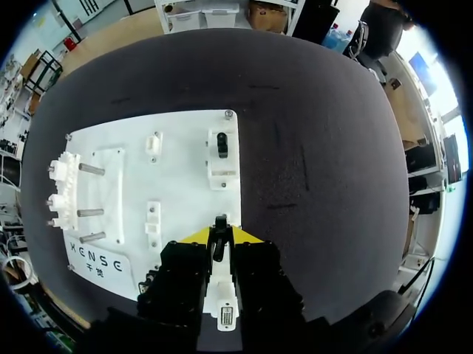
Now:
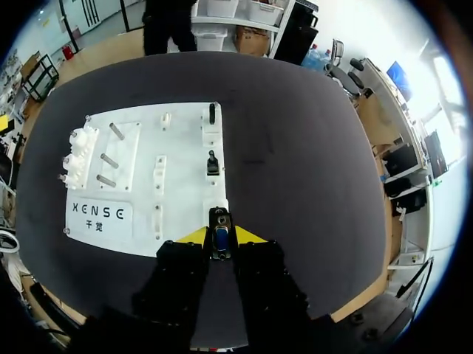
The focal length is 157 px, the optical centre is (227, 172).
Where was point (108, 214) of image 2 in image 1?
[105, 263]
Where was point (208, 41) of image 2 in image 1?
[219, 18]
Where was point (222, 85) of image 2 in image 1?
[238, 79]
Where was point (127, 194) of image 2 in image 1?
[120, 246]
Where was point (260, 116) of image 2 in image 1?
[294, 129]
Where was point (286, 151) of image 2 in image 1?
[324, 185]
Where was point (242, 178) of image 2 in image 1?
[264, 230]
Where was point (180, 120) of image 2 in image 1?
[177, 142]
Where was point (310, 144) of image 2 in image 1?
[352, 171]
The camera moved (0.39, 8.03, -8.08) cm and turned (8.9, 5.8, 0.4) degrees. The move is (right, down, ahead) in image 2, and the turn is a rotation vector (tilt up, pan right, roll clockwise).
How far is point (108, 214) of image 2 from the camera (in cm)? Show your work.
Match in image 1: (105, 263)
Lens distortion: too large to triangulate
Depth by eye ≈ 17.8 cm
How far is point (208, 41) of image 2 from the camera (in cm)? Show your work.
Match in image 1: (219, 18)
Lens distortion: too large to triangulate
Depth by eye ≈ 100.3 cm
